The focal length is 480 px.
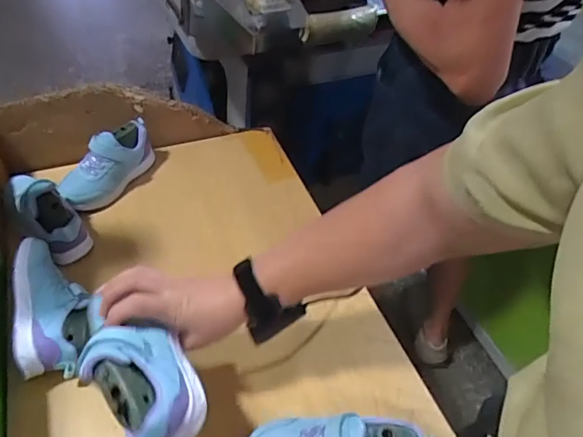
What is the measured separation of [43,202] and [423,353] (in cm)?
123.4

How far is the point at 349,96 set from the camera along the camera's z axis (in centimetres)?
133.6

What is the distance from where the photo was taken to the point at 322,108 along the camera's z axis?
1334 millimetres

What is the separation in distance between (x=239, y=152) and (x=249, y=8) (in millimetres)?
270

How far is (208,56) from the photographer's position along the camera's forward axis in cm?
103.2

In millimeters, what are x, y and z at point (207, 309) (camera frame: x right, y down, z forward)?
(-86, 91, 475)

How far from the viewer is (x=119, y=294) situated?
0.452 meters

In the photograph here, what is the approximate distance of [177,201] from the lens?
2.556 ft

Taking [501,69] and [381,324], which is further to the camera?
[381,324]

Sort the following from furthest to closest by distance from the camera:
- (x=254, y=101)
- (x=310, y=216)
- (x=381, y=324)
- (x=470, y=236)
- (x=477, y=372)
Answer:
(x=477, y=372) > (x=254, y=101) > (x=310, y=216) > (x=381, y=324) > (x=470, y=236)

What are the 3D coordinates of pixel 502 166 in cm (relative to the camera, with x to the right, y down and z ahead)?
(14.3, -3.7, 35.0)

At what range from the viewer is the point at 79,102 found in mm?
733

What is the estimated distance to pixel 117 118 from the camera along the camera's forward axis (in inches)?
30.60

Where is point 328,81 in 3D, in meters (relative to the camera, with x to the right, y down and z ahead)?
(0.092, -0.367, 1.271)

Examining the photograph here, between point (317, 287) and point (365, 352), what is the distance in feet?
0.601

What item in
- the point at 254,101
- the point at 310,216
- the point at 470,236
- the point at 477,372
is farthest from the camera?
the point at 477,372

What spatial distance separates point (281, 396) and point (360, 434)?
0.429ft

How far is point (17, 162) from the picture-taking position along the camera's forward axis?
2.493 ft

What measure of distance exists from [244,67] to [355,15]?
0.981ft

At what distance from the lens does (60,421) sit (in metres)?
0.523

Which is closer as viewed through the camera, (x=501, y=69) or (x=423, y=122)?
(x=501, y=69)

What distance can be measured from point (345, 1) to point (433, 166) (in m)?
0.761

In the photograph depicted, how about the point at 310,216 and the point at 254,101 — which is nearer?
the point at 310,216
